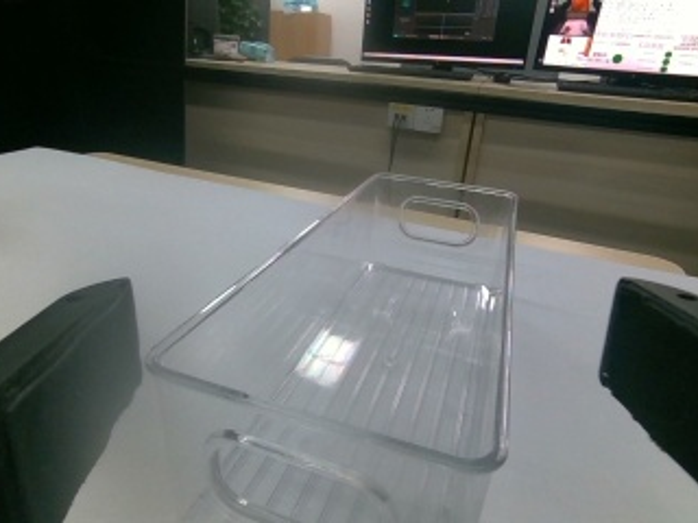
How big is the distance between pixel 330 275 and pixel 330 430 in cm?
17.7

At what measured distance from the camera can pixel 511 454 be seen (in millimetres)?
211

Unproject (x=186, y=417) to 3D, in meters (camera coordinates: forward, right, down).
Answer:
(0.132, -0.046, 0.044)

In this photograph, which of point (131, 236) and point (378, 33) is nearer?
point (131, 236)

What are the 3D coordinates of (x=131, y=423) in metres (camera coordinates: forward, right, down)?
(0.205, -0.096, 0.072)

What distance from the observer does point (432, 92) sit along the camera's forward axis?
1.45 m

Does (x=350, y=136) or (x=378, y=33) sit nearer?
(x=350, y=136)

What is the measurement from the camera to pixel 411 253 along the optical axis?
0.37 m

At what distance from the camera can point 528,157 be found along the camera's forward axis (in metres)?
1.46

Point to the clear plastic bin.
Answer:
(378,317)

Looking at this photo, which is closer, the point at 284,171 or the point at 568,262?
the point at 568,262

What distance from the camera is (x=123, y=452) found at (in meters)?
0.19

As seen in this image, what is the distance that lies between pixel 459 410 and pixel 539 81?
162.2 cm

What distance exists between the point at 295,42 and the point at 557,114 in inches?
66.43

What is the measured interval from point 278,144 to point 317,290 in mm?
1505

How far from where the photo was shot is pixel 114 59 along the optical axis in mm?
1379

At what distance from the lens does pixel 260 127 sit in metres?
1.68

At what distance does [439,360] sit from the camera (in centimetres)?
26.8
